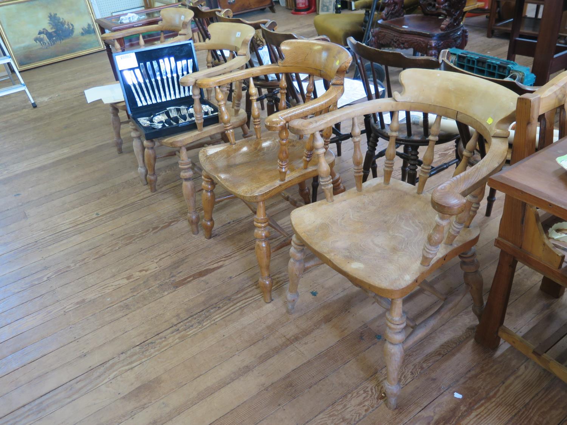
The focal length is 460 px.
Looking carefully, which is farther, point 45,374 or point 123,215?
point 123,215

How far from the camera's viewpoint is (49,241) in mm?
2299

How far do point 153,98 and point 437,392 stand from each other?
1866mm

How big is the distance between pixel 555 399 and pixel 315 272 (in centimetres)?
93

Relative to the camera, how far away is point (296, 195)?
2410mm

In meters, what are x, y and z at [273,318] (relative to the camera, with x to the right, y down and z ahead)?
(-0.04, 0.40, 1.74)

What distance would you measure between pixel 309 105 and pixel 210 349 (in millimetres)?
922

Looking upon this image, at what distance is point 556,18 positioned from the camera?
2822 millimetres

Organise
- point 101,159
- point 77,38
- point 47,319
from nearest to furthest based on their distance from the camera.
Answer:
1. point 47,319
2. point 101,159
3. point 77,38

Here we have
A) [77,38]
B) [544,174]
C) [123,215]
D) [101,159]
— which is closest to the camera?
[544,174]

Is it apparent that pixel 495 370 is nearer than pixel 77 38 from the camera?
Yes

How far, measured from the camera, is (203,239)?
221cm

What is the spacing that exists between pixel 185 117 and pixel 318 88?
2.31 ft

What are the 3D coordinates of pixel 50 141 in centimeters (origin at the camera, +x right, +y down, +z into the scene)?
(-171, -53, 338)

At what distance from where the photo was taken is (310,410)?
55.7 inches

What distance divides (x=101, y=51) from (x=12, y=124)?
7.34 feet

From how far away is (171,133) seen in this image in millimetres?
2107

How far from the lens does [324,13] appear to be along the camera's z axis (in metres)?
6.00

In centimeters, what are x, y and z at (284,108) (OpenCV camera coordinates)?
(0, -43, 189)

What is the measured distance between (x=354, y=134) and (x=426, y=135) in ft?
1.68

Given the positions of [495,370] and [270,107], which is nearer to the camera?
[495,370]

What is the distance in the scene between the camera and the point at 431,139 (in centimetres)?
146

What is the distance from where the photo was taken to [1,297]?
197 cm
